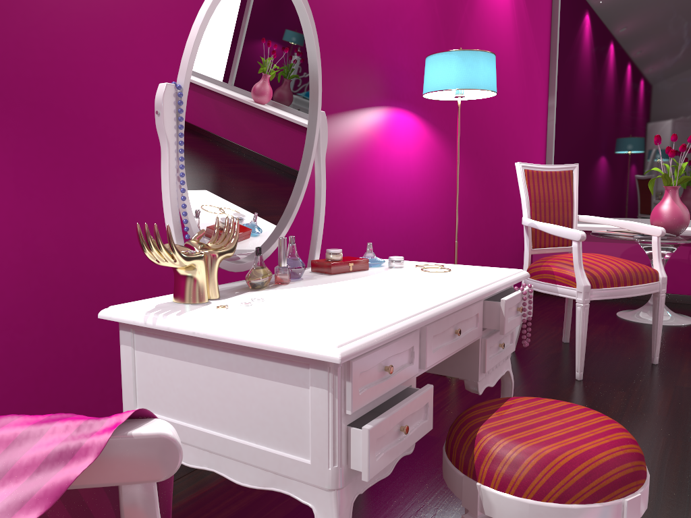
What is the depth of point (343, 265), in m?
1.425
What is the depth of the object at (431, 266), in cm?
149.7
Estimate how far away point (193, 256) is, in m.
1.028
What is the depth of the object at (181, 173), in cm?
115.8
